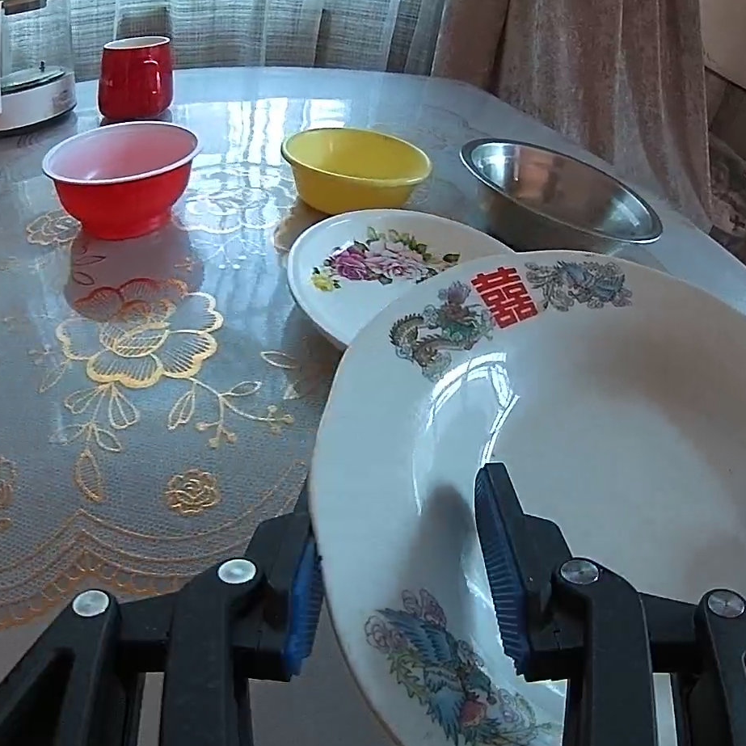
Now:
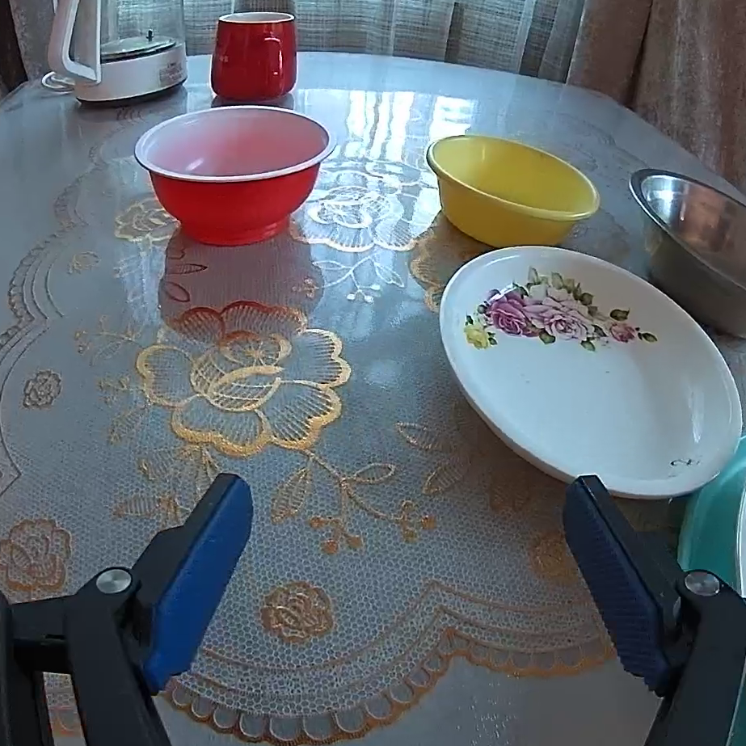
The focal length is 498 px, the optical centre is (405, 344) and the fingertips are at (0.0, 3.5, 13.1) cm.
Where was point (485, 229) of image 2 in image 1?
[332, 203]
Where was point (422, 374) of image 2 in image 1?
[281, 316]
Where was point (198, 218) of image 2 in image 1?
[95, 217]
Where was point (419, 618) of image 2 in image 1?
[286, 488]
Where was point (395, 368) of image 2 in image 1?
[259, 314]
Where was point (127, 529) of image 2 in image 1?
[58, 452]
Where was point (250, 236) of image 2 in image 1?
[139, 229]
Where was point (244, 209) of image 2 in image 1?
[131, 206]
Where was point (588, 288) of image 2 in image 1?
[422, 240]
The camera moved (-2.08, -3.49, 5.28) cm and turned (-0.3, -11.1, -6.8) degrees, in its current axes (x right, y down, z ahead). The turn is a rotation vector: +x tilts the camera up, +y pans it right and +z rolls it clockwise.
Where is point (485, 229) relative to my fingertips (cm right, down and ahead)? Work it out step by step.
Match in image 1: (332, 203)
Lens distortion: too large to triangulate
Estimated depth ≈ 29.0 cm
Right of the camera ≈ 4.8 cm
Down from the camera ≈ -6.9 cm
Offset = (right, down, depth) - fingertips = (4.8, -6.9, 29.0) - (0.0, 3.5, 13.1) = (4.8, -10.4, 15.9) cm
Between the fingers? no
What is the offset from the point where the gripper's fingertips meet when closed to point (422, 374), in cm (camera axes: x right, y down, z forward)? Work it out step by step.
Match in image 1: (281, 316)
Lens distortion: small
With the camera's turn undone = (281, 316) rotated by (0.3, 11.1, 6.8) degrees = (384, 306)
Shift in y = 306 - 374 = -68 px
Pixels from centre = 306 - 344 = -38 px
Depth = (focal length × move down - pixels from centre × move ahead) / shift = (498 × (-3.49) - (-38) × 5.28) / (-68) = (-1738.02 - (-200.64)) / (-68) = -1537.38 / (-68) = 22.6 cm
Right of the camera = (x - centre x) × depth / focal length = (422 - 405) × 22.6 / 498 = 0.8 cm
Down from the camera = (y - centre y) × depth / focal length = (374 - 344) × 22.6 / 498 = 1.4 cm
Offset = (right, down, depth) - fingertips = (0.8, 1.4, 22.6) - (0.0, 3.5, 13.1) = (0.8, -2.1, 9.5) cm
Between the fingers? no
